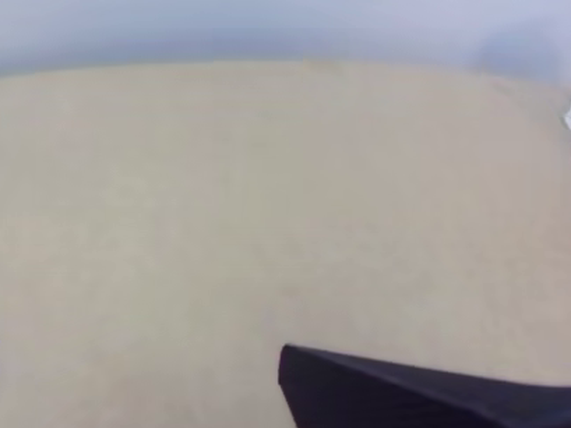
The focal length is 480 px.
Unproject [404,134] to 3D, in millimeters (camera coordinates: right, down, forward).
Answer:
(133, -85, 515)

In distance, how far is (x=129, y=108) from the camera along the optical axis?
1.447 feet

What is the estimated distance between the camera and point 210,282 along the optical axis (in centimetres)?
32.5

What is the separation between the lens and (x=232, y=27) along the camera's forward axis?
21.77 inches

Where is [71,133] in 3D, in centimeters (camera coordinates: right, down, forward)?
(-18.9, -7.5, 39.9)

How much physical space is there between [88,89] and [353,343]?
35.1cm

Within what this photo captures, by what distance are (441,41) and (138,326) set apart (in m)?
0.638

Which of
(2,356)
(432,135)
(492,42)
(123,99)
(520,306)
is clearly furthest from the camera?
(492,42)

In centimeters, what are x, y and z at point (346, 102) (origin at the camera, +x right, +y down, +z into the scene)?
(7.3, -12.3, 53.1)

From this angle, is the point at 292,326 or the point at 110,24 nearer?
the point at 292,326

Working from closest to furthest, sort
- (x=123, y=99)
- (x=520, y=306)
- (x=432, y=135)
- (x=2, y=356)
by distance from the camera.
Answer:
(x=2, y=356) → (x=520, y=306) → (x=123, y=99) → (x=432, y=135)

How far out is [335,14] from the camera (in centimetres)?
59.8

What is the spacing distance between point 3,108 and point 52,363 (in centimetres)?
28.5

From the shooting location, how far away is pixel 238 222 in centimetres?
37.0

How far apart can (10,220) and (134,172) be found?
110mm

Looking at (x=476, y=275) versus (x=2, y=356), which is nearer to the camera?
(x=2, y=356)

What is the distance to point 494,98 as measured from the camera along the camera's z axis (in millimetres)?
653

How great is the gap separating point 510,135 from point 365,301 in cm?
37.8

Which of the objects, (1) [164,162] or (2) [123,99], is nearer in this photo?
(1) [164,162]

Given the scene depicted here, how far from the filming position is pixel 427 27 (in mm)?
671

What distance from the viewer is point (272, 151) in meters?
0.440

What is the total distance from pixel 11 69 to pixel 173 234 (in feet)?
1.020

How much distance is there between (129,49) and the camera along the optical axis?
0.516m
